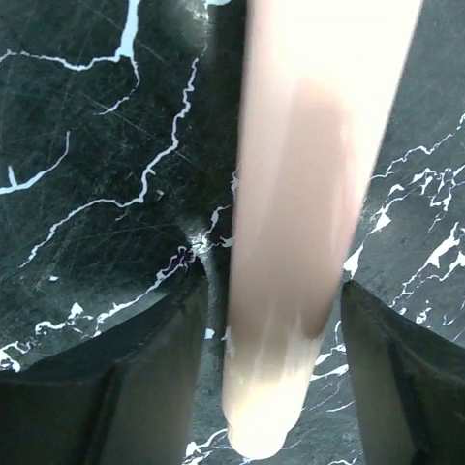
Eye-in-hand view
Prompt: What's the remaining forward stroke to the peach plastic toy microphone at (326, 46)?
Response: 0.7 cm.

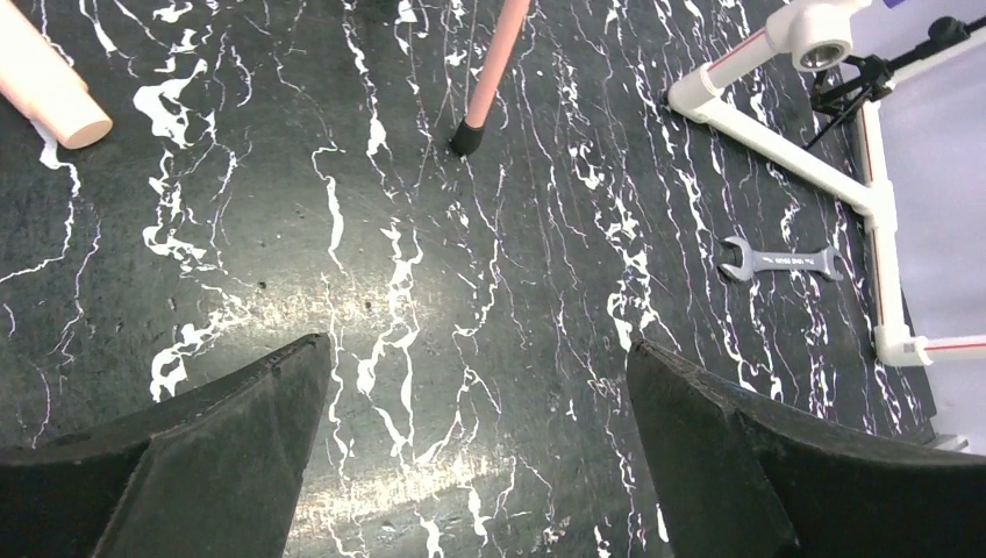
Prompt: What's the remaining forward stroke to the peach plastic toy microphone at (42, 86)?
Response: 14.3 cm.

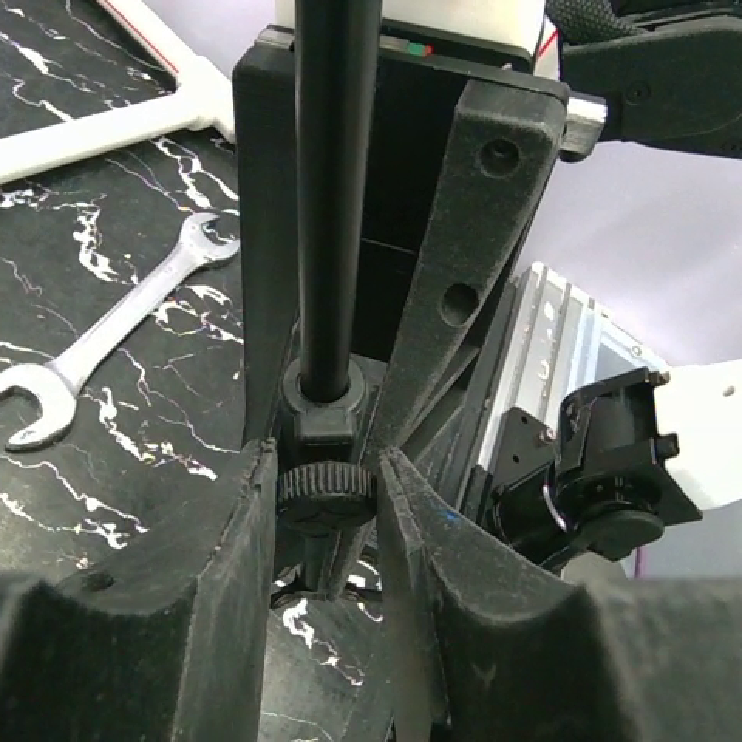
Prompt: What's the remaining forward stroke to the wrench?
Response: 15.1 cm.

